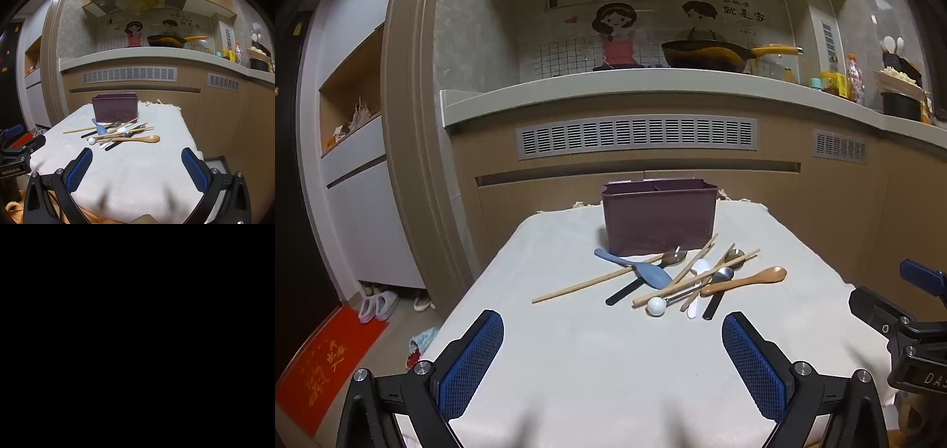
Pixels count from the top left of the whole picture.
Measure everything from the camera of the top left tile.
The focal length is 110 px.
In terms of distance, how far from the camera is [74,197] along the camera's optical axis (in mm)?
139

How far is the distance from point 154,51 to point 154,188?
556mm

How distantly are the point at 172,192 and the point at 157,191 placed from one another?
0.097 ft

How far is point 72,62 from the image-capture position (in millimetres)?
540

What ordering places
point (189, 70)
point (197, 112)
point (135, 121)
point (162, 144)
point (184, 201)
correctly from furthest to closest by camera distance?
point (197, 112)
point (189, 70)
point (135, 121)
point (162, 144)
point (184, 201)

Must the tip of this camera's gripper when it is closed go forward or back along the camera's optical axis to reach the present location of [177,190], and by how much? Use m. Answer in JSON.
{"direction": "forward", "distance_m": 0.031}

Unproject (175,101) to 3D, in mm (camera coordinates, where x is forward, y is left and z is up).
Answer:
(574, -219, 88)

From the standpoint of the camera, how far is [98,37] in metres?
0.946

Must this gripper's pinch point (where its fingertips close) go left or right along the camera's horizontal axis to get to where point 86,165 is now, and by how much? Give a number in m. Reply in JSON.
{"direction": "left", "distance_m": 0.053}

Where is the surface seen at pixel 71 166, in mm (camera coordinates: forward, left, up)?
(72, 57, -43)

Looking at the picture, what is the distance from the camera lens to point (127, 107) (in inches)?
15.66

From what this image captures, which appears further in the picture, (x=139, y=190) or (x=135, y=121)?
(x=135, y=121)

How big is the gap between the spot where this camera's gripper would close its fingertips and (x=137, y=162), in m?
0.133

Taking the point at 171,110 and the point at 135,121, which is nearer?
the point at 135,121

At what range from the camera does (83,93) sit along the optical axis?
651 millimetres

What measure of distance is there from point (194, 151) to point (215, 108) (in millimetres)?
460

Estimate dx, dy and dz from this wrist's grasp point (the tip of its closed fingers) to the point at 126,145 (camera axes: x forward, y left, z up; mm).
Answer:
(172, 31, -46)

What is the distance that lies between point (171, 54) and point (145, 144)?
44.7cm

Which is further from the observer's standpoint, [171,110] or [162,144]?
[171,110]

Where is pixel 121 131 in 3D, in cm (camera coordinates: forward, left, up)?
(34.5, 5.2, -4.9)

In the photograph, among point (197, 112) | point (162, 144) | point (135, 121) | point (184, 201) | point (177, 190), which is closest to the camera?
point (184, 201)

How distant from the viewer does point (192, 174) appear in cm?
7.9

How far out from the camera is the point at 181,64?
48.2cm

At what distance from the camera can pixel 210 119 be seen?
569mm

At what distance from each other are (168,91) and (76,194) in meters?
0.593

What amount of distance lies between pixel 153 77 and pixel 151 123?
0.267 meters

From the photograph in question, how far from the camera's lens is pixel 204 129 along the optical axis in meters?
0.606
